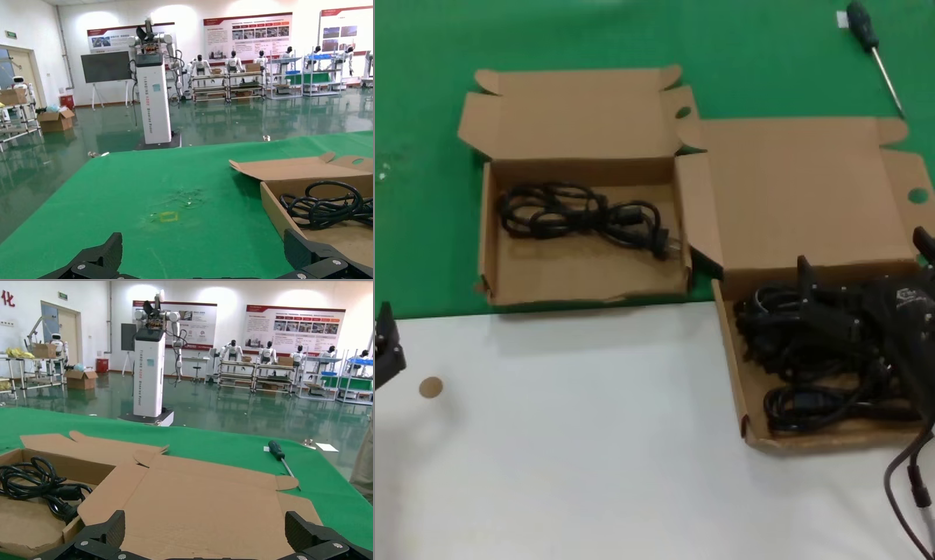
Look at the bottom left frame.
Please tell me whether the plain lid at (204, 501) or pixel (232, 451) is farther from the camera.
pixel (232, 451)
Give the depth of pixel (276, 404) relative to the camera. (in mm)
4879 millimeters
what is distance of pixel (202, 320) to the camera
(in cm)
621.5 centimeters
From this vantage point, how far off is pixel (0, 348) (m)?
4.453 meters
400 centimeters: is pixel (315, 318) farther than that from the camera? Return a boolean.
true
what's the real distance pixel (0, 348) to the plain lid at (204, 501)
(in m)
5.733 meters
